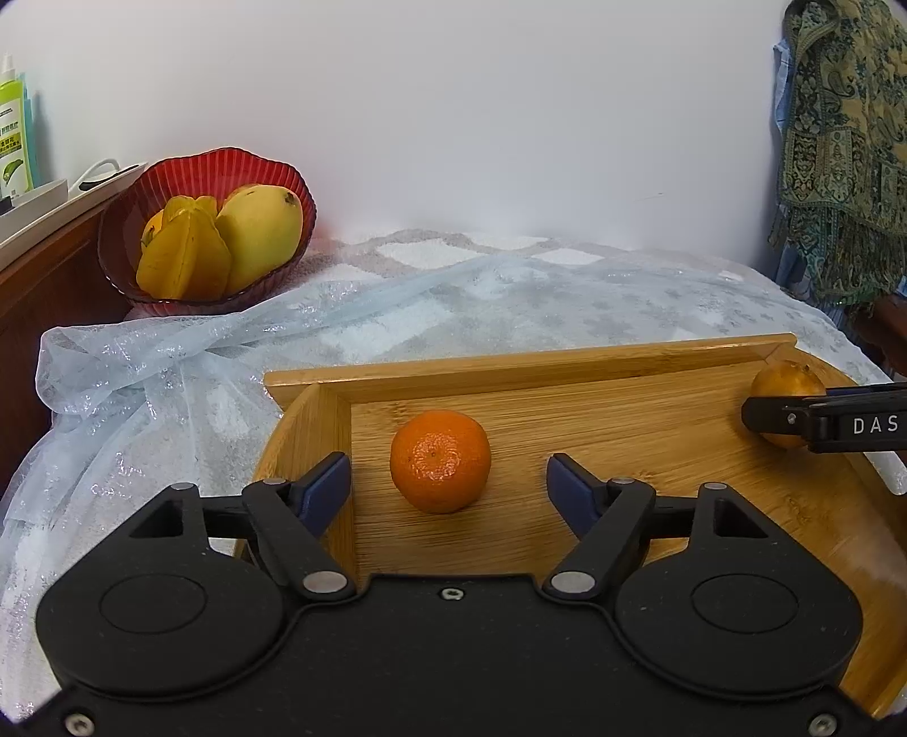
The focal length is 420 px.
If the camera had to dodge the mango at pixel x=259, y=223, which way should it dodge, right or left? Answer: Right
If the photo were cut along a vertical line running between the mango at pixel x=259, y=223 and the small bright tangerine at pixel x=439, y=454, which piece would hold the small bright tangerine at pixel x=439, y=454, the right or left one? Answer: Right
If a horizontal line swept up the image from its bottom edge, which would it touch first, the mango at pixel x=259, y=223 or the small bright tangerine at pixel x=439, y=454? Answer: The small bright tangerine
